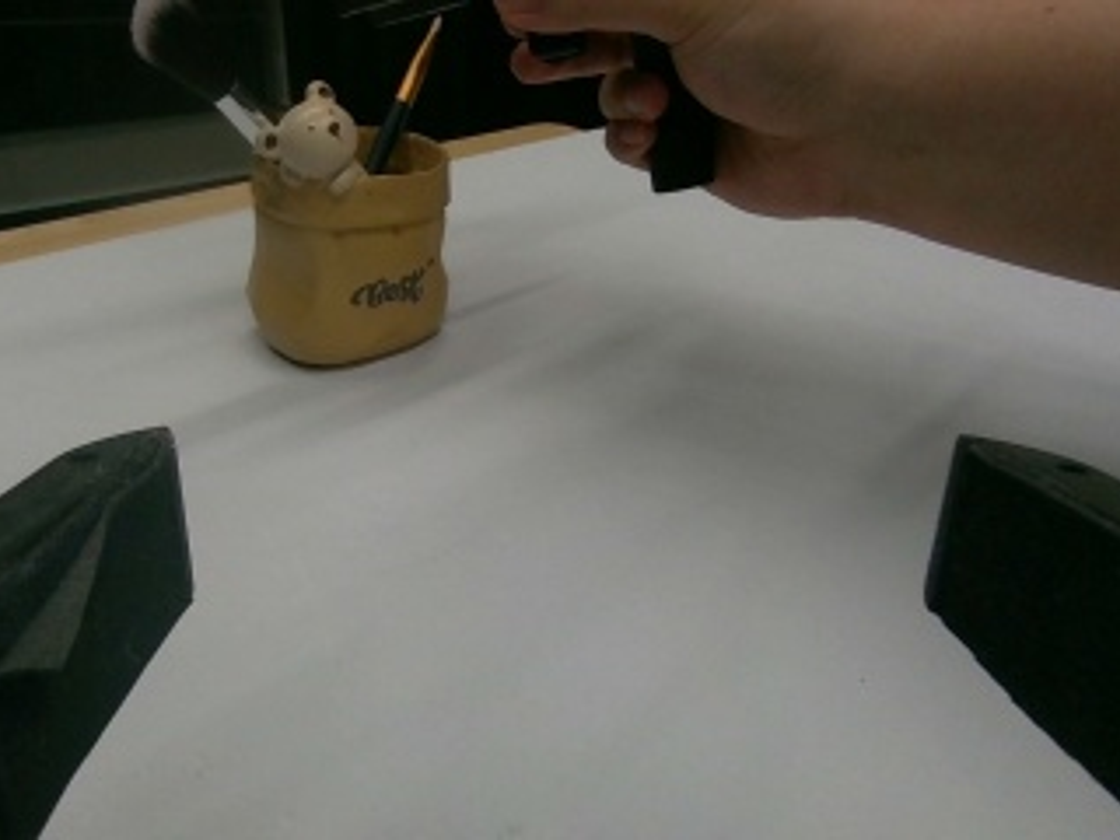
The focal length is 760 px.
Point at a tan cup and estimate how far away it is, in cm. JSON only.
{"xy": [348, 278], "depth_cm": 29.0}
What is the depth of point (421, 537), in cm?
23.6
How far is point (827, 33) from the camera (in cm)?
22.8
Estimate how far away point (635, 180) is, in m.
0.551
